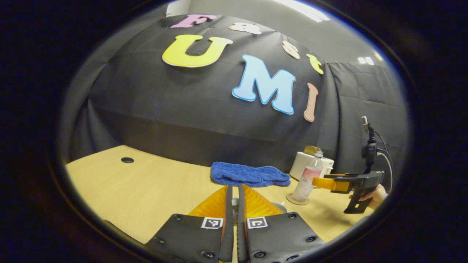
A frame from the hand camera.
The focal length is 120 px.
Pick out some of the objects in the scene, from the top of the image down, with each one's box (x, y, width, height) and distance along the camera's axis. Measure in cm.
1. letter a: [232, 54, 63, 61], 54.1 cm
2. clear plastic bottle: [291, 151, 32, 52], 28.7 cm
3. blue towel: [211, 162, 80, 25], 39.5 cm

